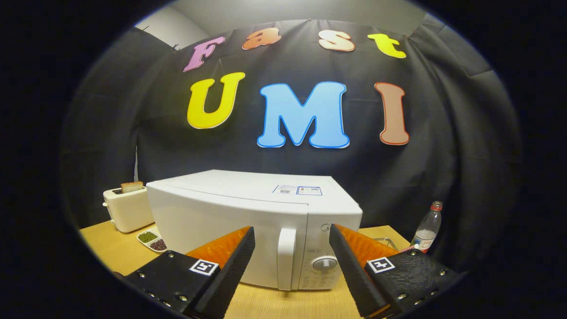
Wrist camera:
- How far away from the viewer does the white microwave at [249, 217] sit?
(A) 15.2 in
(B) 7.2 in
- B
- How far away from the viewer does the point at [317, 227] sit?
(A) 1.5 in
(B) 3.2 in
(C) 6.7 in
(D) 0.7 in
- C
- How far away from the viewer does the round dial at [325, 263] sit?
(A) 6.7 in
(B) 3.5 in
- A
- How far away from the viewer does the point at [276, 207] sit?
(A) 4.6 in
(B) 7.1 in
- B
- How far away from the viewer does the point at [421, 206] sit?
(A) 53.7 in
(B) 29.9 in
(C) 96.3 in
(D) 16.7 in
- D
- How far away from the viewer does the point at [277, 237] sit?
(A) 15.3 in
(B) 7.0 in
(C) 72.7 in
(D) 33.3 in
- B
